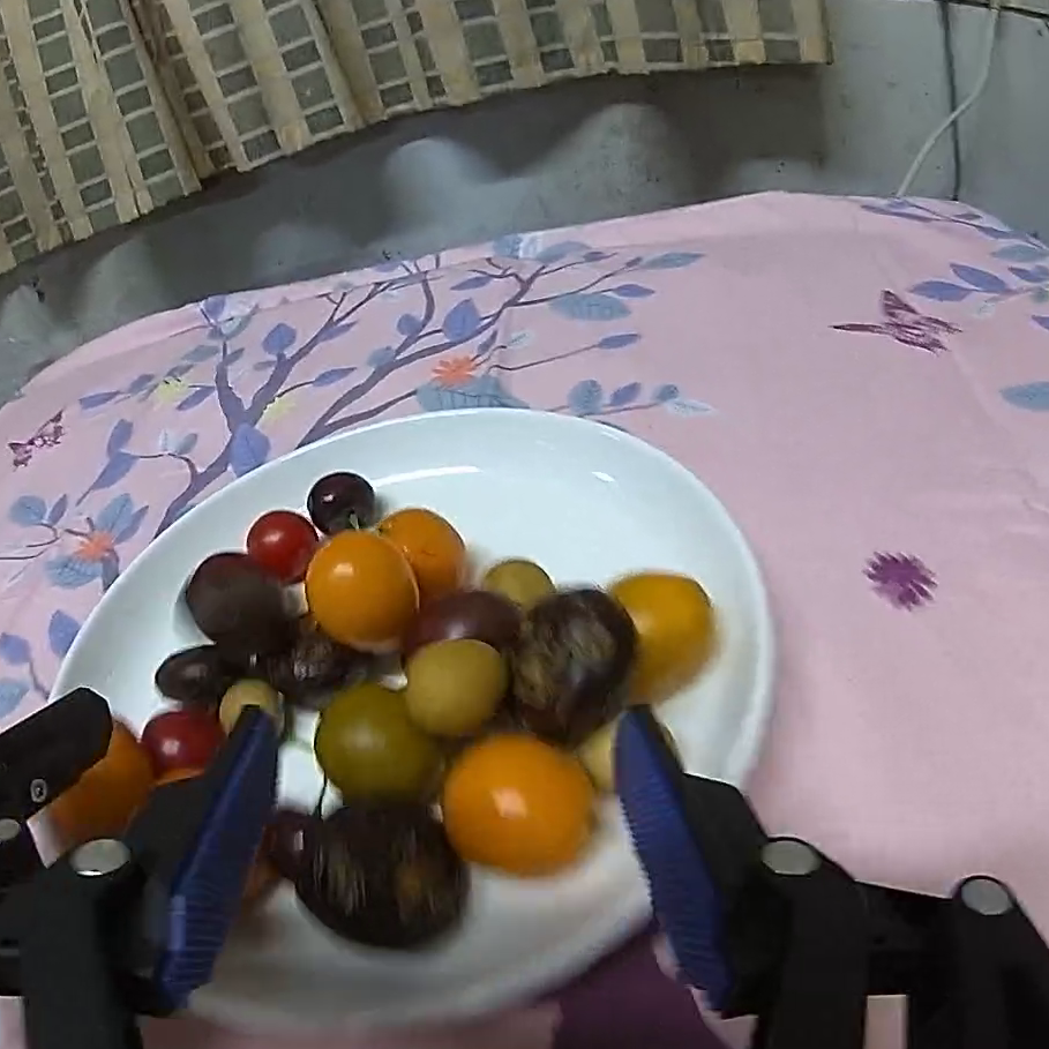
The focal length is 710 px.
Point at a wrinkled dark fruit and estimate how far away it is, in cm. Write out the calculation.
Pixel: (569, 661)
Endpoints: (552, 741), (587, 589)
Span in the image = √((587 - 552)² + (741 - 589)²) = 156 px
Real span ≈ 4.1 cm
Distance from the camera = focal length · real span / span in the image = 710 · 4.1 / 156 = 18.7 cm
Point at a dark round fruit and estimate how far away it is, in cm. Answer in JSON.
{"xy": [338, 506], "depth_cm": 29.9}
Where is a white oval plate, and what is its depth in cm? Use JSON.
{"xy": [569, 495], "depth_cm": 27.9}
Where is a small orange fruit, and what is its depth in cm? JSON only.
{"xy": [517, 802], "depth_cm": 16.3}
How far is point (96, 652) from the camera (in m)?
0.264
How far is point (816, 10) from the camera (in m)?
0.536
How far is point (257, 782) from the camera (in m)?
0.107
